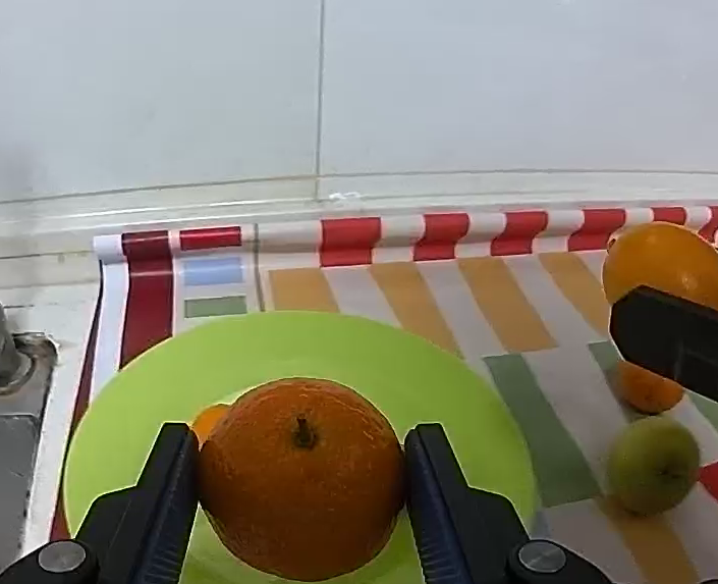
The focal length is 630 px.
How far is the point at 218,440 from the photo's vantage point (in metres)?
0.108

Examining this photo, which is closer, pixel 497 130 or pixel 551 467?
pixel 551 467

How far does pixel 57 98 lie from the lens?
353 millimetres

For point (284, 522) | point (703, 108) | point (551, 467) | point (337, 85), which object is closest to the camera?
point (284, 522)

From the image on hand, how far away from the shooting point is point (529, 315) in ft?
1.382

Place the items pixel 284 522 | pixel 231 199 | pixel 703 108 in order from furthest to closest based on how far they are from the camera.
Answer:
pixel 703 108 → pixel 231 199 → pixel 284 522

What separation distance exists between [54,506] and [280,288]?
213 millimetres

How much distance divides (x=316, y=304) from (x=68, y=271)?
177 millimetres

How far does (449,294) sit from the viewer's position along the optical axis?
0.434m

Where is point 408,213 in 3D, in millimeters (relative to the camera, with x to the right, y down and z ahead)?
(36, -56, 443)

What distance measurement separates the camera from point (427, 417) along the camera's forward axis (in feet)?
1.063

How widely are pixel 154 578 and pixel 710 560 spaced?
0.293m

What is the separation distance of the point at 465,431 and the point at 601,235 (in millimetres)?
261

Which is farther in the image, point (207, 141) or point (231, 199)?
point (231, 199)

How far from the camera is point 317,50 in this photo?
380 mm

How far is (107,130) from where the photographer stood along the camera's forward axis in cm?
37.6

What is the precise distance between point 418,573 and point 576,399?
0.159 meters

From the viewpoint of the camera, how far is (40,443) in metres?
0.300

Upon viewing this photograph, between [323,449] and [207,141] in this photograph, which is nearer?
[323,449]

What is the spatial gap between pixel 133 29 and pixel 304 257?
19.6 centimetres

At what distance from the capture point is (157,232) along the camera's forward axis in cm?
40.0

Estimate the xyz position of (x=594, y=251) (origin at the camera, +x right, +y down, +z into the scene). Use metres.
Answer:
(0.197, -0.033, 0.496)

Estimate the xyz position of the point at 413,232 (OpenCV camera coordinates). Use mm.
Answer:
(39, -42, 443)
